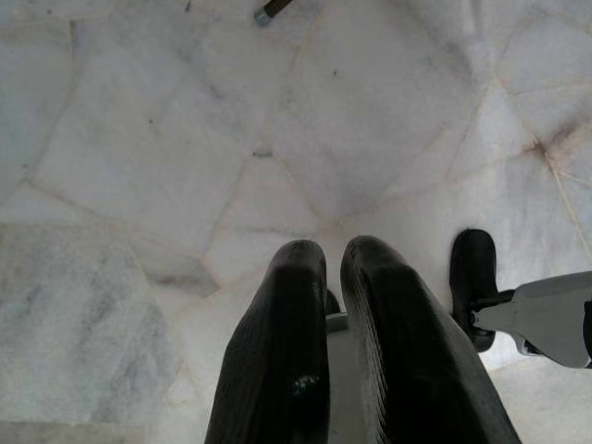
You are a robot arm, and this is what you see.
**If I'm looking through this camera, how far away is the pale tiled floor near (183, 138) (centimetres)? No need to be exact. Number only.**
67

**Tell me the distance between the camera and point (557, 133). [centimetres] No need to be exact. Number only.**
66

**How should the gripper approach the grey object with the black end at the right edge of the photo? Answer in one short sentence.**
Move in slowly with the fingers open, and check what the part outside the view looks like before gripping it.

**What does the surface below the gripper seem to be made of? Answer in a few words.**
Marble or similar stone pieces

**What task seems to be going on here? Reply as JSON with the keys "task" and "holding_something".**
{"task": "unclear; the gripper is pointed down at the floor", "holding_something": false}

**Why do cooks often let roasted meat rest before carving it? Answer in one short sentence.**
Resting helps the meat hold on to its juices when it is cut.

**From this vantage point, how far off is point (407, 116) (centimetres)? No need to be exact. Number only.**
66

